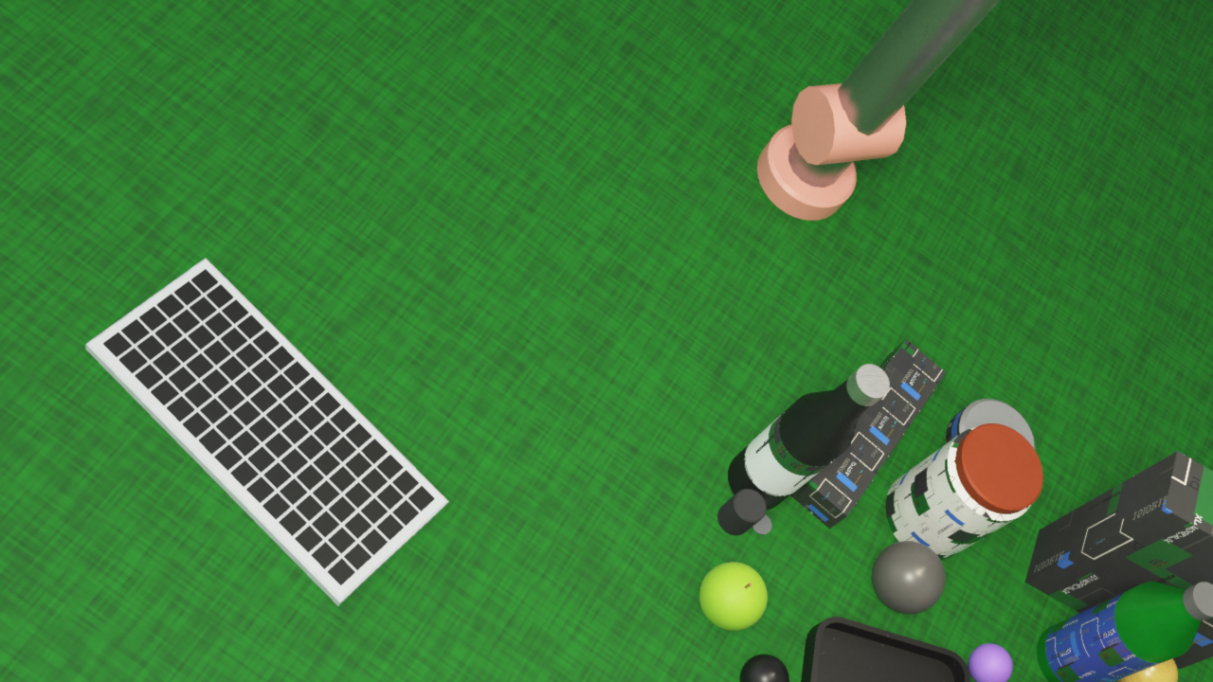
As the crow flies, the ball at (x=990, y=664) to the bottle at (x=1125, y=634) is 0.12 m.
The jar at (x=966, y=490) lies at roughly 1.34 m from the camera.
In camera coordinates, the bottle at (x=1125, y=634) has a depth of 1.33 m.
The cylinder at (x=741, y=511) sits 1.36 m from the camera.
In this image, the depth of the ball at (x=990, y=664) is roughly 1.38 m.
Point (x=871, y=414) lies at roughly 1.46 m from the camera.
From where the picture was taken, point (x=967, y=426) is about 1.49 m away.
